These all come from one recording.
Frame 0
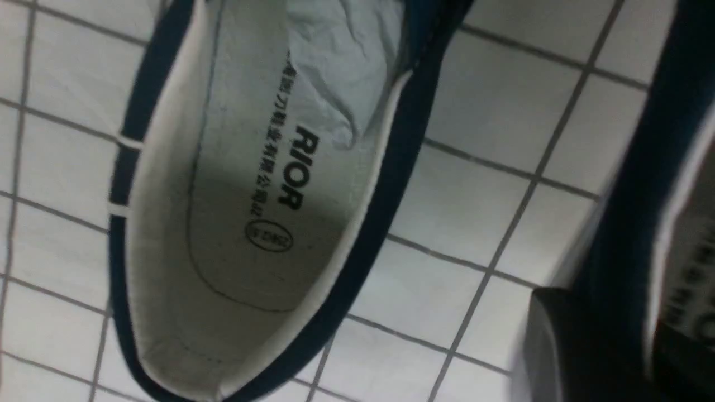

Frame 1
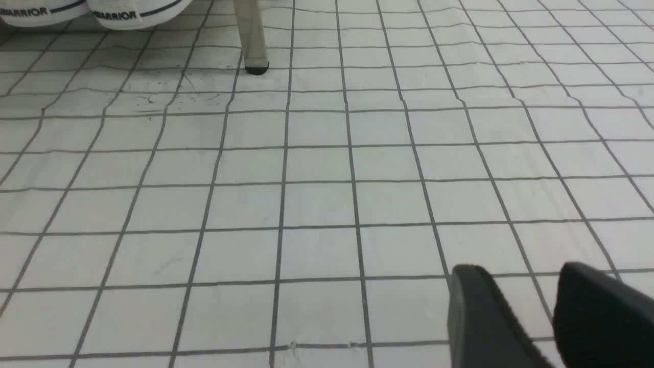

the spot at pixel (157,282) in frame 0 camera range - 13 cm
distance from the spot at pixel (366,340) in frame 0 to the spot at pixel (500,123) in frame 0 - 10 cm
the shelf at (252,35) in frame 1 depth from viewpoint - 39 cm
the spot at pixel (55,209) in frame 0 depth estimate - 21 cm
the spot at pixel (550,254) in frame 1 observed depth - 27 cm
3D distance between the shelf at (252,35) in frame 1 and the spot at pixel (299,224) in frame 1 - 19 cm
